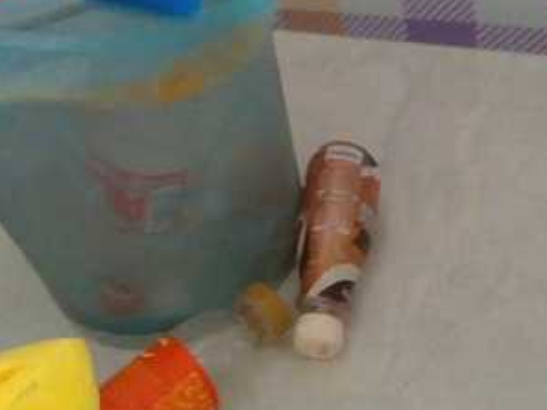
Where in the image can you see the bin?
x=36, y=194

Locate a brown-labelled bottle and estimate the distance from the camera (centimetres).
x=337, y=213, 52.9 cm

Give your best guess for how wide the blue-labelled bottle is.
This photo doesn't show any blue-labelled bottle.

